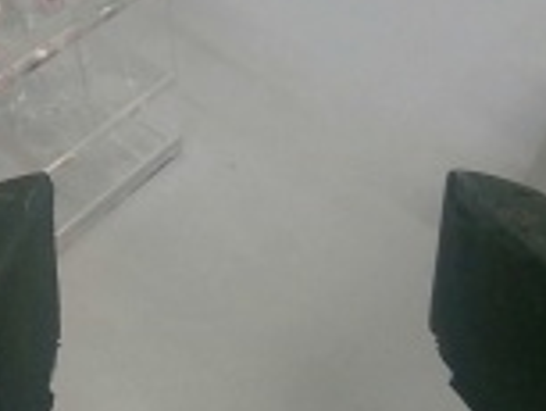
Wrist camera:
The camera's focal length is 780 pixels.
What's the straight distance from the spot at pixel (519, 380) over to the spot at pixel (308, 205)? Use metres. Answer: 0.163 metres
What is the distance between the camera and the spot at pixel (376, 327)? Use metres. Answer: 0.222 metres
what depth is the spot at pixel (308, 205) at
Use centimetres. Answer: 24.9 centimetres
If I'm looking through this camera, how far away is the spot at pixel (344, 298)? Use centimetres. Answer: 22.8 centimetres
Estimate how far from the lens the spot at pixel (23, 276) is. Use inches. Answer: 3.3 inches
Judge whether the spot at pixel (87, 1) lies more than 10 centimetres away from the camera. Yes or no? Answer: yes
